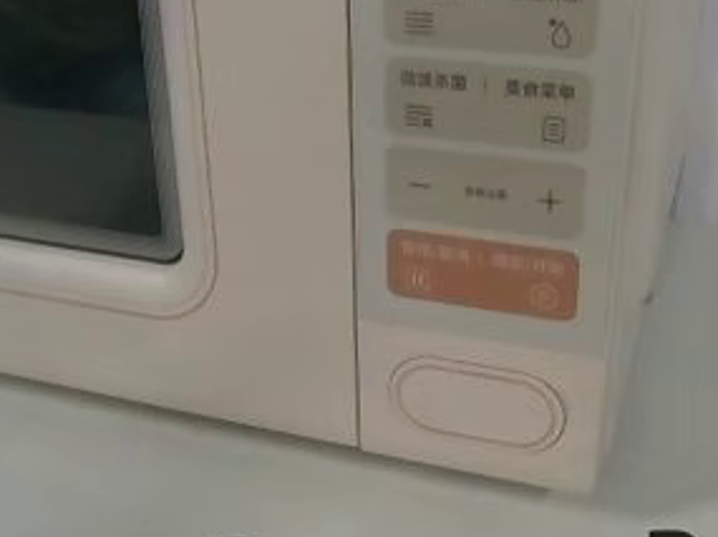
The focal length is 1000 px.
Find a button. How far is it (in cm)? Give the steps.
Position in the image: (479, 402)
Opposite edges: (392, 385), (564, 420)
Apparent span = √((564 − 392)² + (420 − 385)²) = 176 px
Real span ≈ 5.6 cm
Distance from the camera = focal length × real span / apparent span = 1000 × 5.6 / 176 = 31.8 cm
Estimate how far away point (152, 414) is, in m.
0.382
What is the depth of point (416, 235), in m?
0.298
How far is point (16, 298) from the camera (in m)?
0.366
